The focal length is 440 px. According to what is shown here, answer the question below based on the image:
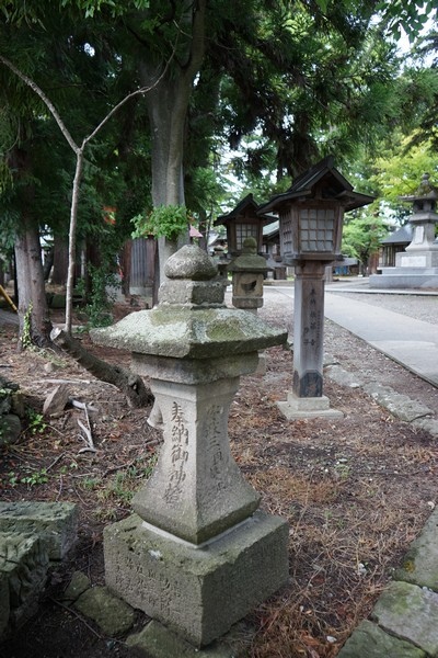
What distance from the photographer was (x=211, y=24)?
18.2ft

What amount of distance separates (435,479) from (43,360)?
4965mm

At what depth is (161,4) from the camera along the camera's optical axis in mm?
4973

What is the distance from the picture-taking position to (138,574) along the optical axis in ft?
6.82

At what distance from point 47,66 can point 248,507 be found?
5769 mm

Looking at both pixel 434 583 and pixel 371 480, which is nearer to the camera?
pixel 434 583

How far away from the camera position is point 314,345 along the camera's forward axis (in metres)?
4.95

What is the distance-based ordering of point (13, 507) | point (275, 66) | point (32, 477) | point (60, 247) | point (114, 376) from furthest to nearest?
point (60, 247), point (275, 66), point (114, 376), point (32, 477), point (13, 507)

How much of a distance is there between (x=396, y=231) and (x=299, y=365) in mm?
30325

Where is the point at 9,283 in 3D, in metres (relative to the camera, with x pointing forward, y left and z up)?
(20.22, 9.64, 2.09)

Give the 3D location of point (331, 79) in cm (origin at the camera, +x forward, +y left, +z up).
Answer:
(651, -166, 369)

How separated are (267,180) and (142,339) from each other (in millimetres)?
15951

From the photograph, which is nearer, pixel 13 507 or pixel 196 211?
pixel 13 507

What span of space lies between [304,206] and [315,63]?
322 cm

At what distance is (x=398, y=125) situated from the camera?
7.67 meters

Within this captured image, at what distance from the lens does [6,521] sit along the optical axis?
2338mm

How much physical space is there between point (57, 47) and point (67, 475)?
215 inches

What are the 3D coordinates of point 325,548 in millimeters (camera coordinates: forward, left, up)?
(2500, -607, -1248)

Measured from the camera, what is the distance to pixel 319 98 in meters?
6.71

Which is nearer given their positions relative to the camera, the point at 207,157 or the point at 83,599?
the point at 83,599

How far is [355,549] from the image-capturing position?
2484 mm

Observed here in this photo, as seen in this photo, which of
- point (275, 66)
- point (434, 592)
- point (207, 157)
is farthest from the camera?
point (207, 157)

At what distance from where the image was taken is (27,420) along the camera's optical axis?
13.0 feet
